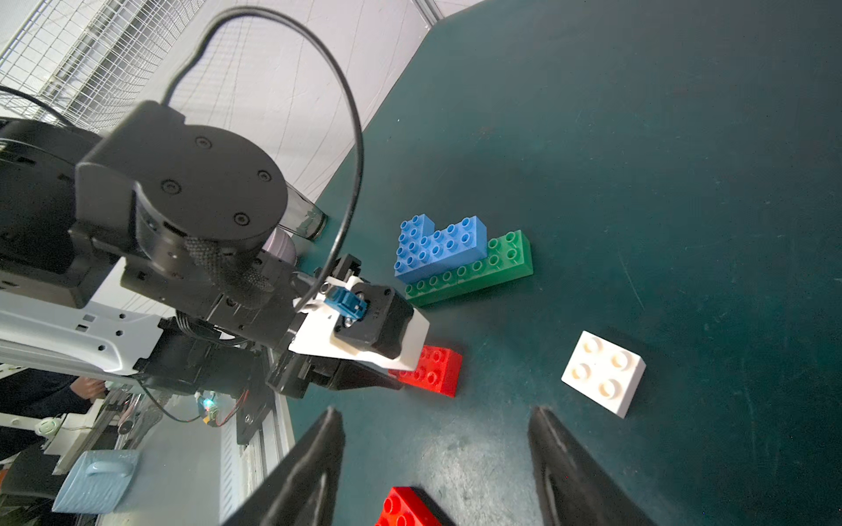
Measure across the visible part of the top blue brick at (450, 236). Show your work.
Real size ≈ 9.2 cm
Endpoints: (397, 255), (484, 225)
Apparent size = √((484 − 397)² + (255 − 225)²) = 92 px
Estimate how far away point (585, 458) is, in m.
0.074
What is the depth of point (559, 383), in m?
0.200
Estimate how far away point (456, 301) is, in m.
0.285
